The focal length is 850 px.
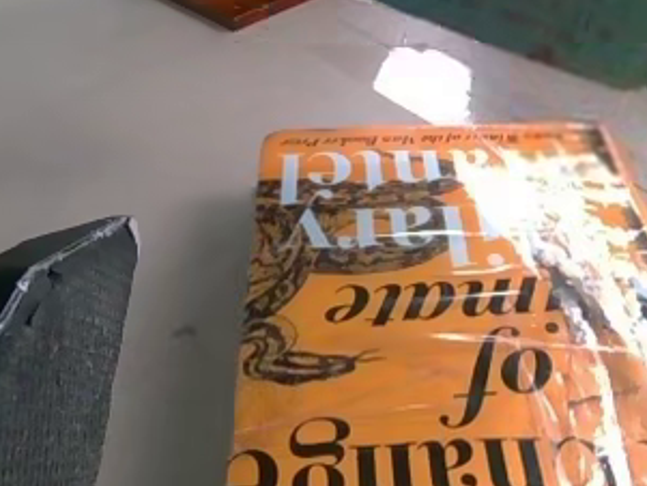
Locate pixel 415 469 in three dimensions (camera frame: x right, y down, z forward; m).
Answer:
(0.025, 0.060, 0.234)

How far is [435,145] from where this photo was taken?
344 mm

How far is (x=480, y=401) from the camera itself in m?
0.25

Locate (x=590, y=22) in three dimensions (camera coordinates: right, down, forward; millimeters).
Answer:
(93, -77, 286)

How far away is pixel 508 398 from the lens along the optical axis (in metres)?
0.25

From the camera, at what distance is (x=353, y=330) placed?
0.897ft

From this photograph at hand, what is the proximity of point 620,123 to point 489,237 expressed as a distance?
13.8 cm

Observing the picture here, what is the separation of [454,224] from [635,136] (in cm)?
13.5

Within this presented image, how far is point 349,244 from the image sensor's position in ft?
0.99

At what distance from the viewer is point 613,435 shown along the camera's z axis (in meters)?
0.24

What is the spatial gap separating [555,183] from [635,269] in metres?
0.05

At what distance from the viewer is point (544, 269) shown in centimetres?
28.7

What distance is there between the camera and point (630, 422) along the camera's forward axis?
0.793ft

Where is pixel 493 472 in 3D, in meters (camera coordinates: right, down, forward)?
(0.046, 0.061, 0.232)

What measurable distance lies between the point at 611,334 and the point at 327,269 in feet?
0.31

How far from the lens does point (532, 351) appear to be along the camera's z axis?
262 millimetres

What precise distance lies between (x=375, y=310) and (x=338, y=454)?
0.179ft

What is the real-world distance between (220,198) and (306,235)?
0.07 m

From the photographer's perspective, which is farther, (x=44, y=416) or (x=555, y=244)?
(x=555, y=244)
